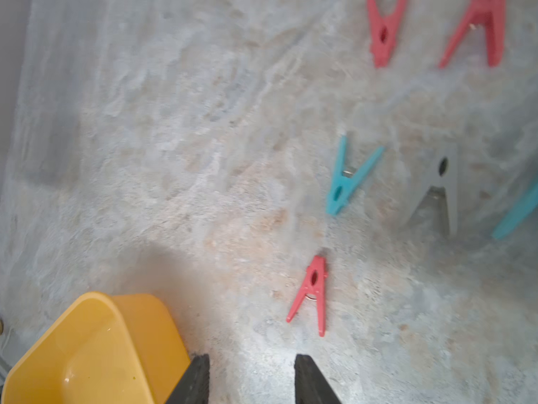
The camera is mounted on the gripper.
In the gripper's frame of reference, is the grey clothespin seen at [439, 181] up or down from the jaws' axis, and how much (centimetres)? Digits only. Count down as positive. -4.3
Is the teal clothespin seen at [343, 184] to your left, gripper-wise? no
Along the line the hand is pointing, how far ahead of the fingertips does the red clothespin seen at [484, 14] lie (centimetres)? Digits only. 12.5
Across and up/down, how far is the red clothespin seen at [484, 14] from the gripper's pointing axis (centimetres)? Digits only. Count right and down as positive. (14.1, -13.0)
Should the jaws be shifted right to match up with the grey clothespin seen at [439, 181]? yes
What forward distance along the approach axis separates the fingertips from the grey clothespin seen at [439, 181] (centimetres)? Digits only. 8.9
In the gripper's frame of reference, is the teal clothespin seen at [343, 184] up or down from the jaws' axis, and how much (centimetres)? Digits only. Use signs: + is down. -3.4
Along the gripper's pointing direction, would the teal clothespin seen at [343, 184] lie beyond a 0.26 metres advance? no
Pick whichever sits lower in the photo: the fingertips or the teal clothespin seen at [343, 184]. the fingertips
